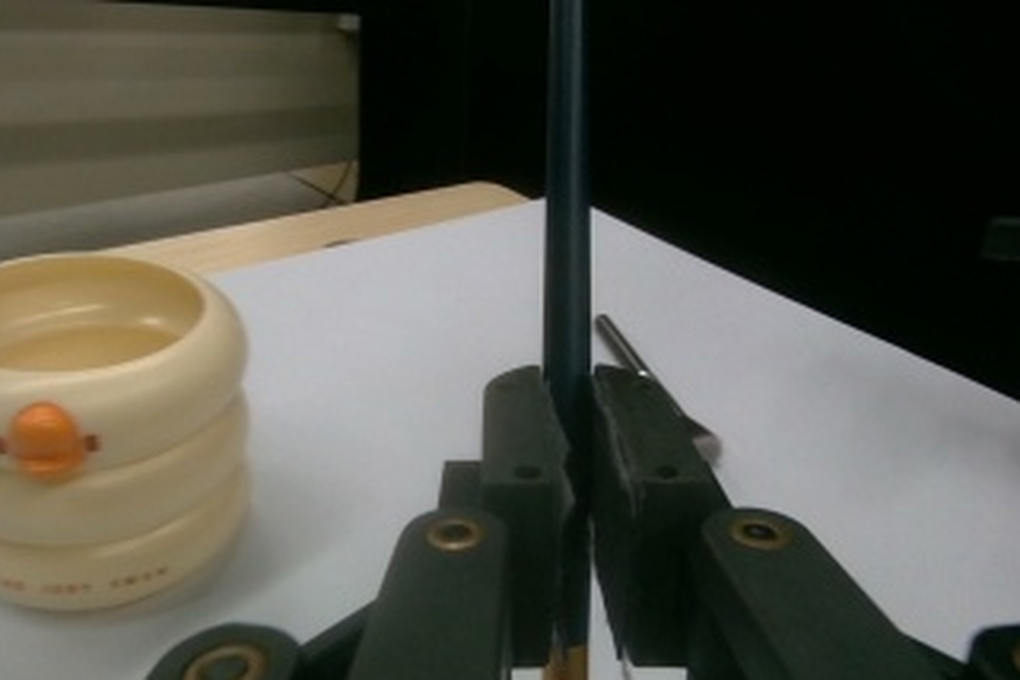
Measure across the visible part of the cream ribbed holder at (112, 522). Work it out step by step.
True size ≈ 12.3 cm
Opposite edges: (65, 255), (65, 608)
Size in pixels = 608 − 255 = 353 px
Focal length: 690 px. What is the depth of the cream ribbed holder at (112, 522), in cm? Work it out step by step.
Distance from the camera = focal length × true size / size in pixels = 690 × 12.3 / 353 = 24.0 cm
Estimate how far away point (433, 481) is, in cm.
32.8
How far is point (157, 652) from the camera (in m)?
0.236
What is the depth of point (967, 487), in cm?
40.2
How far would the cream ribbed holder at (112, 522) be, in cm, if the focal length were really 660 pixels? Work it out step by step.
Distance from the camera = focal length × true size / size in pixels = 660 × 12.3 / 353 = 23.0 cm
